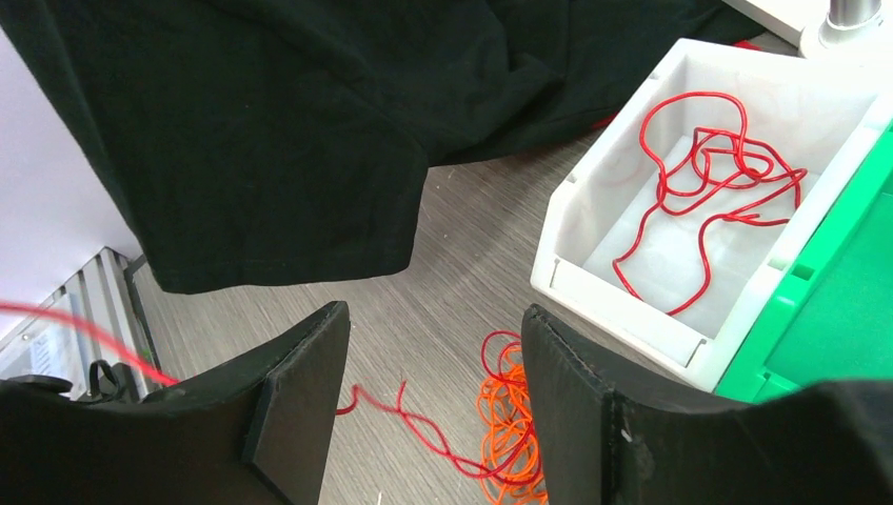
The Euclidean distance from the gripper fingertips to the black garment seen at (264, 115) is five inches.
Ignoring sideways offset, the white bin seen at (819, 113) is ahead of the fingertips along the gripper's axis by six inches.
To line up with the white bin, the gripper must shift right.
